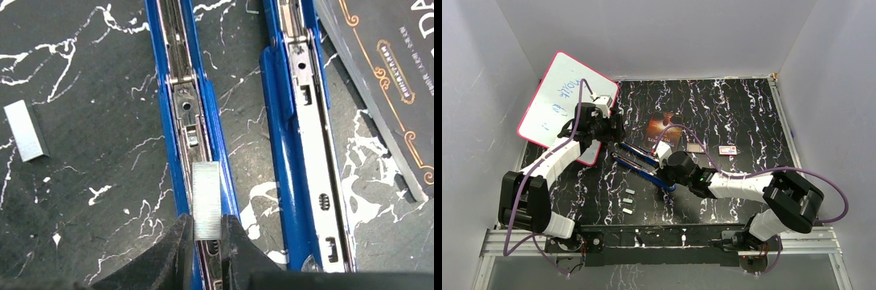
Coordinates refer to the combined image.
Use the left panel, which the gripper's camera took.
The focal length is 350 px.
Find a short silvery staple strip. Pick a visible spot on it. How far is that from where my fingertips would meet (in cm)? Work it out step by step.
Where the fingertips would meet: pixel (207, 222), depth ≈ 14.9 cm
Short silvery staple strip: pixel (206, 200), depth ≈ 15.3 cm
Forward = object depth - fingertip depth = 15.3 - 14.9 = 0.4 cm
Right of the fingertips ≈ 0.0 cm
Down from the fingertips ≈ -0.9 cm
Total distance = sqrt(forward^2 + right^2 + down^2) = sqrt(0.4^2 + 0.0^2 + (-0.9)^2) = 1.0 cm
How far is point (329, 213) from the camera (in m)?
0.173
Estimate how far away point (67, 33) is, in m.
0.208
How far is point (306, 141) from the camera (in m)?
0.176
